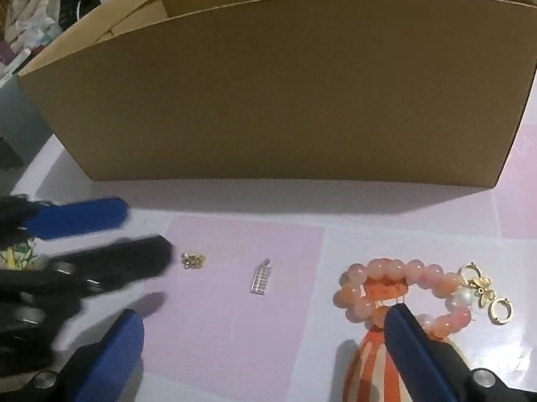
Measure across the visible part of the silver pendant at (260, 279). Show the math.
Actual size ~ 1.9 cm
Edge pixels: (256, 294), (266, 259)
Size in pixels = sqrt((266 - 256)**2 + (294 - 259)**2) = 36 px
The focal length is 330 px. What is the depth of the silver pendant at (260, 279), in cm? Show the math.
Depth = focal length * actual size / size in pixels = 330 * 1.9 / 36 = 17.4 cm
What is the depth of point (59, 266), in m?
0.100
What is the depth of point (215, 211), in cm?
19.9
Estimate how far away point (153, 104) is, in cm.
16.4
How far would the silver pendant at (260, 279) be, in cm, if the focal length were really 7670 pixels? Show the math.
Depth = focal length * actual size / size in pixels = 7670 * 1.9 / 36 = 404.8 cm
